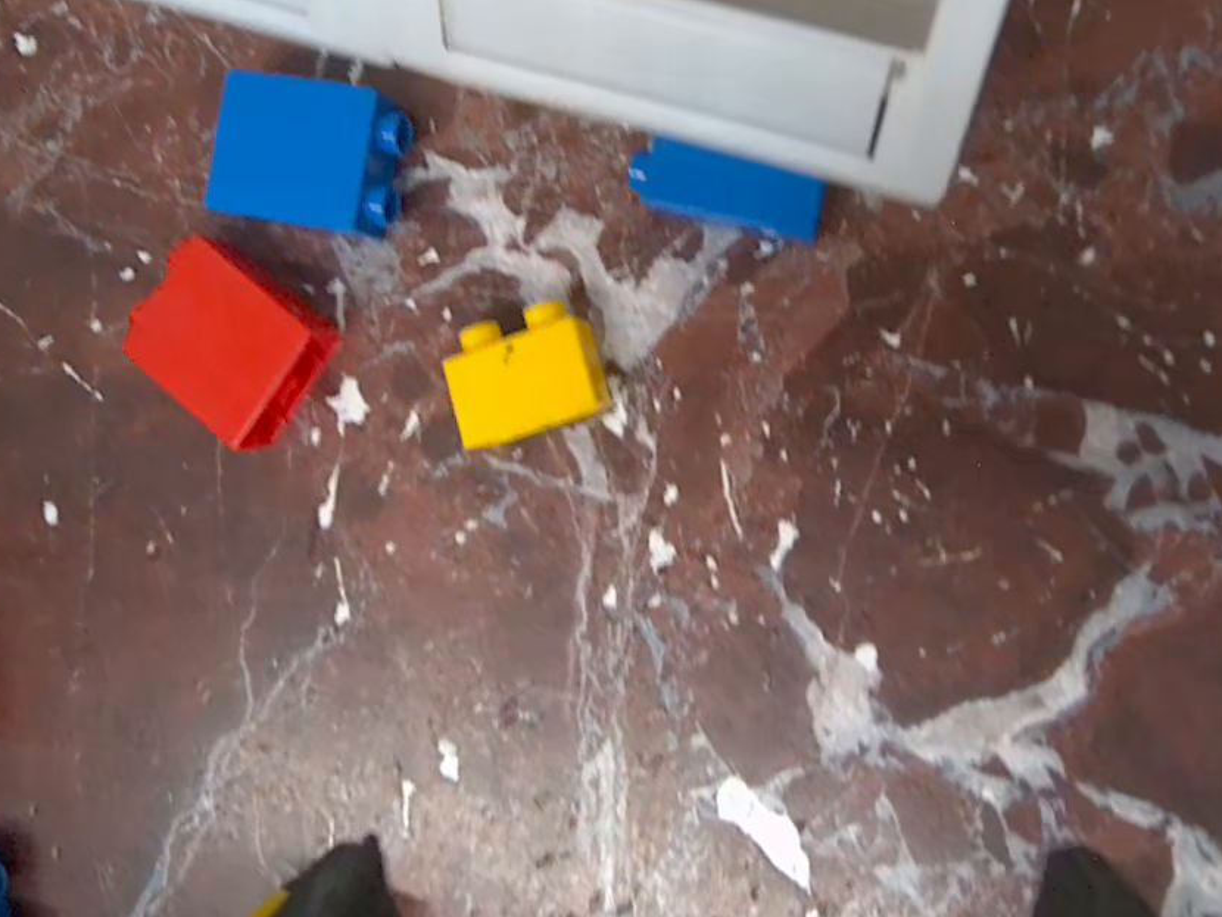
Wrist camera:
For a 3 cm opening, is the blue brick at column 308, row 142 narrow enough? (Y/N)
N
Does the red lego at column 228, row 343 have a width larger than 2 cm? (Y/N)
Y
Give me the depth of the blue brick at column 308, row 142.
Somewhere near 23.1 cm.
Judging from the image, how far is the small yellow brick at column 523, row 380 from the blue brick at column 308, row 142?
approx 7.4 cm
